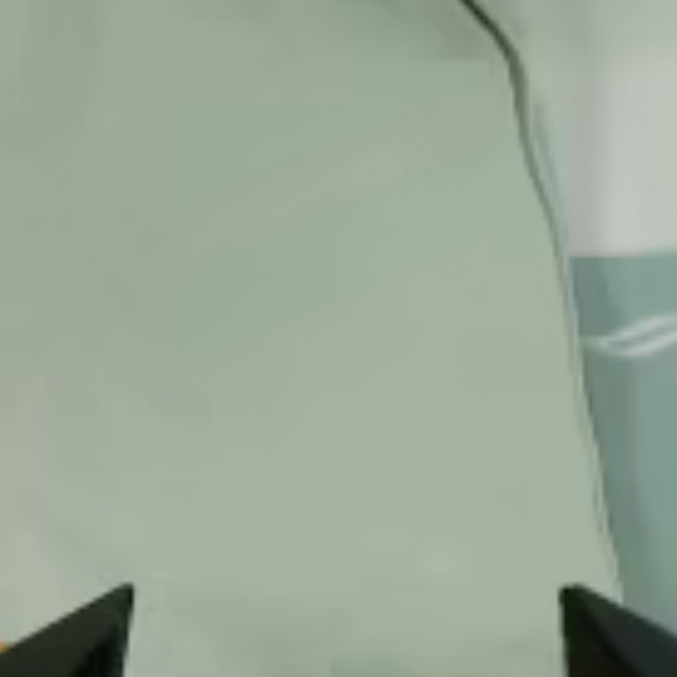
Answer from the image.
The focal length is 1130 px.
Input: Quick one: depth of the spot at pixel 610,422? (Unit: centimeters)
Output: ~26.1 centimetres
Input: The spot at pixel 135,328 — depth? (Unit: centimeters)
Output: ~32.1 centimetres
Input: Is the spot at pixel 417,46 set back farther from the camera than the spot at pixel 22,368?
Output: No
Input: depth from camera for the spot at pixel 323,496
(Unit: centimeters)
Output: ~31.3 centimetres
